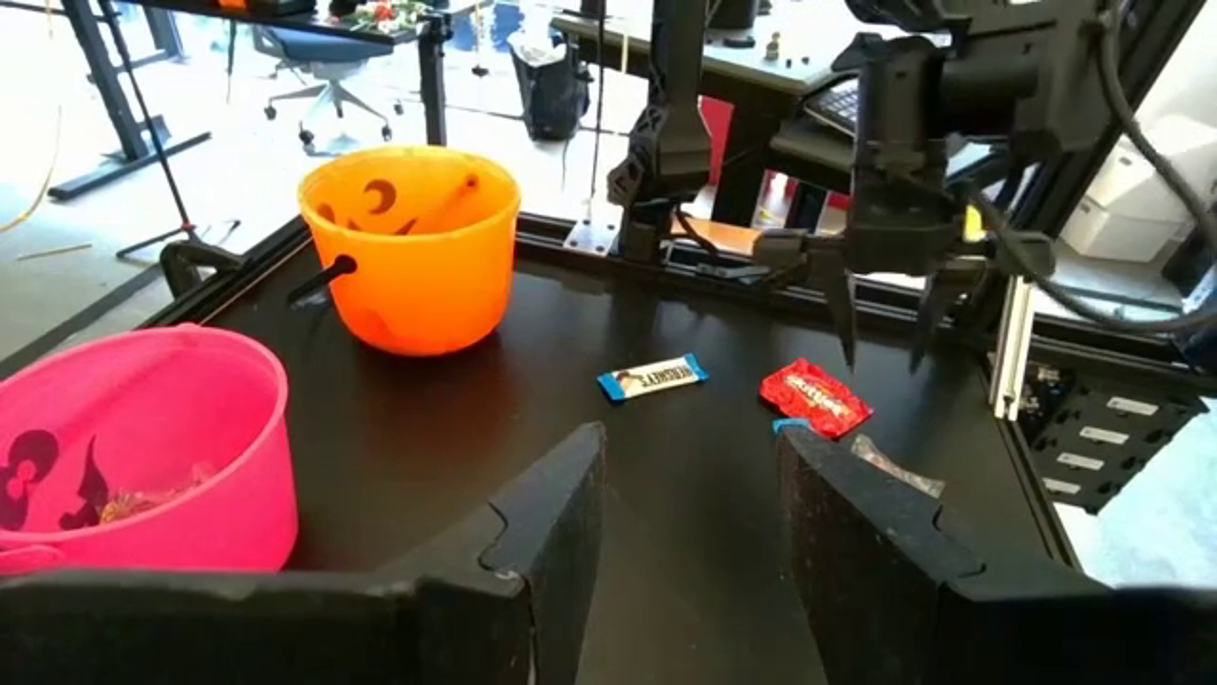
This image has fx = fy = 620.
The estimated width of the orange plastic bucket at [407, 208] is 6 inches.
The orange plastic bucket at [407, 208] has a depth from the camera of 23 inches.
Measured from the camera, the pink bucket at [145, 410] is 15 inches away.
